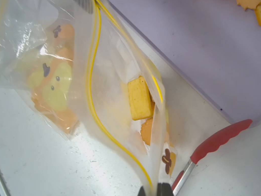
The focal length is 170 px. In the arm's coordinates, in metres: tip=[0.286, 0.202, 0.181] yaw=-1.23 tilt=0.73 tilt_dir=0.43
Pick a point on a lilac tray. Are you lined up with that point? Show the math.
Lilac tray: pixel (204, 49)
Spot straight below the gripper: (148, 194)
Offset right in the image ≈ 0.088 m
Offset up in the image ≈ 0.167 m
Image right, in the arm's axes = (cos(yaw), sin(yaw)) = (cos(-1.23), sin(-1.23)) = (0.334, -0.942)
Image up, in the arm's axes = (-sin(yaw), cos(yaw)) = (0.942, 0.334)
Move = offset right × image right + offset up × image up = 0.088 × (0.334, -0.942) + 0.167 × (0.942, 0.334) = (0.187, -0.027) m
Target = tip + move = (0.286, 0.202) + (0.187, -0.027) = (0.473, 0.175) m
Length of the move = √(0.187² + (-0.027)²) = 0.189 m
Lined up (within 0.02 m)? 0.189 ≥ 0.02, so no
